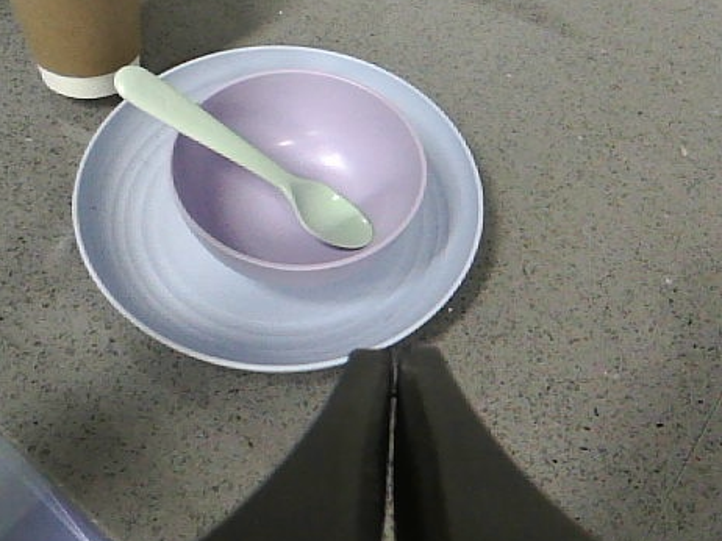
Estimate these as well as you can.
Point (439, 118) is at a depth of 45.9 centimeters.
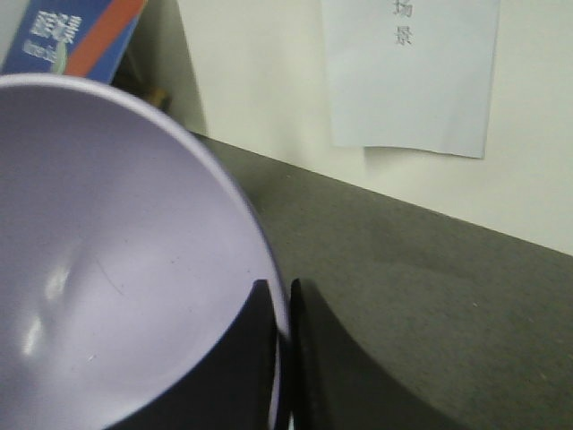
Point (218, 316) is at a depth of 15.1 centimeters.
